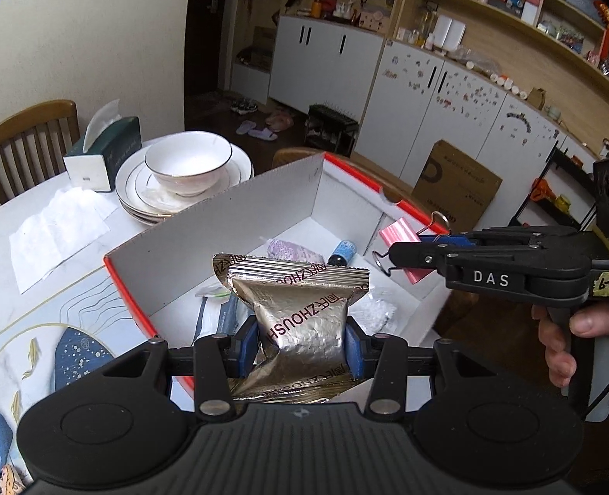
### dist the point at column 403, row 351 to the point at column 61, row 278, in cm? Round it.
Looks like 39 cm.

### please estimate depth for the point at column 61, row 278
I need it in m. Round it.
The camera is 0.27 m from the point at column 61, row 278.

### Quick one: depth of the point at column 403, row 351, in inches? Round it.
Its depth is about 4 in.

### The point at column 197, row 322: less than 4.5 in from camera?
no

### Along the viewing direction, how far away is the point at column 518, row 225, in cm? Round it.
Approximately 138 cm.

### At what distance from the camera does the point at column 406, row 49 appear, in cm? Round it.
Somewhere near 140 cm.

